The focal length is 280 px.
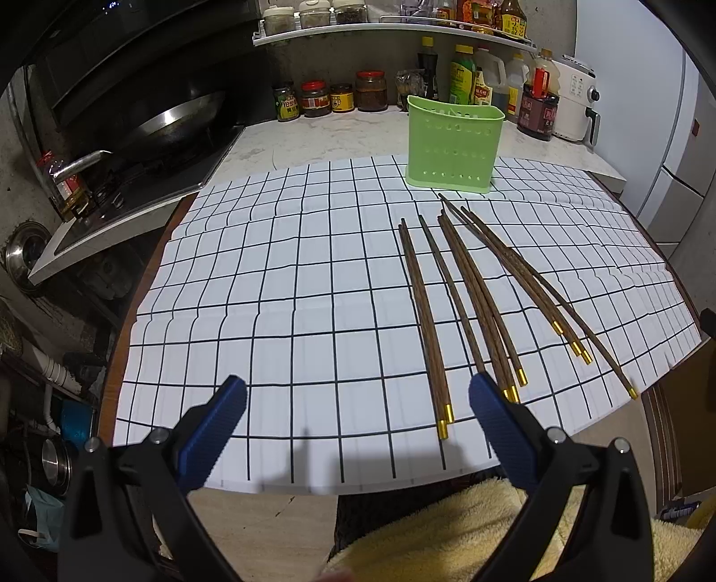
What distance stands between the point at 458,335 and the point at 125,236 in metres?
0.759

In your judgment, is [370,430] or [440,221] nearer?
[370,430]

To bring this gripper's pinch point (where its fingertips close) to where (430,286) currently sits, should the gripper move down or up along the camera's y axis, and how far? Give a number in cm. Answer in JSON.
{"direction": "up", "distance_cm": 5.1}

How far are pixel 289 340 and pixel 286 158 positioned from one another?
1.409 ft

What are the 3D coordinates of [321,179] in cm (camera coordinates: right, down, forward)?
(-6.0, -20.5, 42.8)

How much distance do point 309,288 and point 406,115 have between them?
654 mm

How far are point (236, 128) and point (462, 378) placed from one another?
0.914 meters

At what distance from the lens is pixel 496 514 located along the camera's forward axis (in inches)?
7.83

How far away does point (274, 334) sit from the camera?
259mm

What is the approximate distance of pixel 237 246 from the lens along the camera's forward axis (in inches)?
13.47

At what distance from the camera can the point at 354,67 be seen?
60.6 cm

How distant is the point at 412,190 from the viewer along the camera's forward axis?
15.45 inches

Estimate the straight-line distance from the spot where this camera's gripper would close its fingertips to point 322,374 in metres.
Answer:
0.112

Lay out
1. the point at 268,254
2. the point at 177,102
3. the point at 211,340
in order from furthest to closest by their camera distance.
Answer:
the point at 177,102
the point at 268,254
the point at 211,340

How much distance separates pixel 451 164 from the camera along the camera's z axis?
0.360m

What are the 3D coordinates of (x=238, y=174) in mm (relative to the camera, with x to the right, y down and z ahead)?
(-247, -264, 492)

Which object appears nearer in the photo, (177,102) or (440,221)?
(440,221)

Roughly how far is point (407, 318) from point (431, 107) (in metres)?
0.348

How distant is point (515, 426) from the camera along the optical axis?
7.1 cm

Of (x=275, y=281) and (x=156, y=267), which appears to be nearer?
(x=275, y=281)

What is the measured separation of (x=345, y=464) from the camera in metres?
0.188

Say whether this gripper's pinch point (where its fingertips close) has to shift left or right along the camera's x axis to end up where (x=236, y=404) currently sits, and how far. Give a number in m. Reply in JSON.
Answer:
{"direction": "left", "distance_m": 0.047}

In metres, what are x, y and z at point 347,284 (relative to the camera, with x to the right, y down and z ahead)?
(-0.010, -0.019, 0.291)

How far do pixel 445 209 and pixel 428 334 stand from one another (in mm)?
203

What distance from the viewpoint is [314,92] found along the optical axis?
0.616m

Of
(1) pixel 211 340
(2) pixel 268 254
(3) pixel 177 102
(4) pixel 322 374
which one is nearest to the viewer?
(4) pixel 322 374

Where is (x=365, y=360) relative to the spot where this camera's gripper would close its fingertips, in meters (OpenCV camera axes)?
(0.008, 0.016, 0.109)
